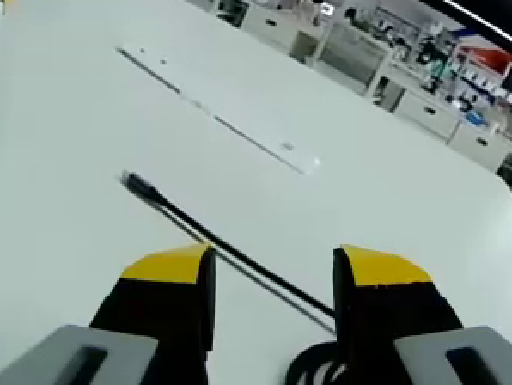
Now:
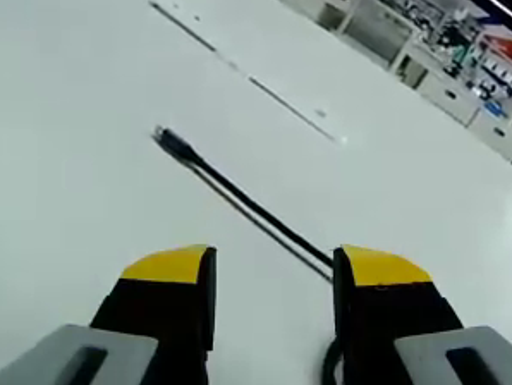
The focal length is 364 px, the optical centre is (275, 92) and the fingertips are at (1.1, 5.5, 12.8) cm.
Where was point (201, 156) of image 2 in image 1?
[167, 198]
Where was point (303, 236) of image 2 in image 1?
[273, 271]
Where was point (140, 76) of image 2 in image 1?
[106, 123]
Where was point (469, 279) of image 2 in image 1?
[459, 290]
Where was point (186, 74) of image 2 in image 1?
[152, 119]
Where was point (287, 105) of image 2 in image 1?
[253, 141]
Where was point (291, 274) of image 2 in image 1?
[264, 305]
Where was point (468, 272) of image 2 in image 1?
[457, 284]
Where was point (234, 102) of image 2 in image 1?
[200, 143]
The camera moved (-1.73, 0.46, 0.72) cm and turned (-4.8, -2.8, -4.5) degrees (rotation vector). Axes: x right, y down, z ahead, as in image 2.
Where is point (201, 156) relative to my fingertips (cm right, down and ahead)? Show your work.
Match in image 1: (167, 198)
Lens distortion: too large to triangulate
Depth by eye ≈ 23.6 cm
Right of the camera ≈ -4.9 cm
Down from the camera ≈ 4.3 cm
Offset = (right, down, depth) − fingertips = (-4.9, 4.3, 23.6) − (1.1, 5.5, 12.8) = (-6.0, -1.2, 10.8) cm
Is that point where the fingertips would close? no
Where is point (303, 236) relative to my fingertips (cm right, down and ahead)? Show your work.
Match in image 1: (273, 271)
Lens distortion: too large to triangulate
Depth by eye ≈ 21.6 cm
Right of the camera ≈ 1.8 cm
Down from the camera ≈ 9.1 cm
Offset = (right, down, depth) − fingertips = (1.8, 9.1, 21.6) − (1.1, 5.5, 12.8) = (0.7, 3.6, 8.8) cm
Is that point where the fingertips would close? no
